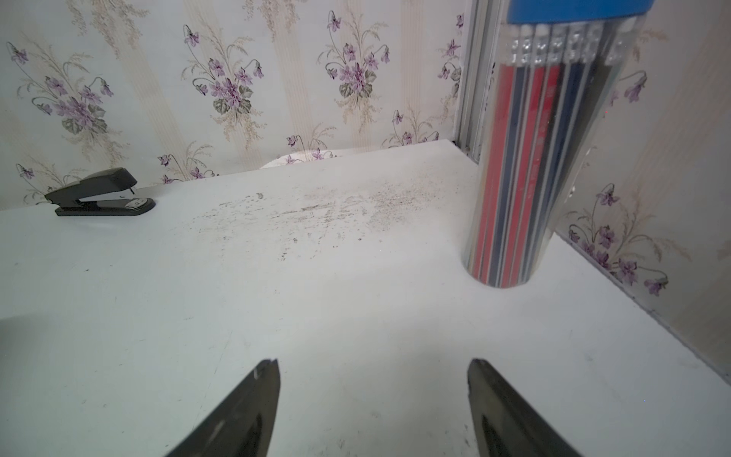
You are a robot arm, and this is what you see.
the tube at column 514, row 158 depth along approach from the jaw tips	11.8 cm
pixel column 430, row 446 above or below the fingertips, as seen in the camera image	below
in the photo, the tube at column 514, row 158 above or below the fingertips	above
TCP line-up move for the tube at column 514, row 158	right: 10.1 cm / up: 4.8 cm
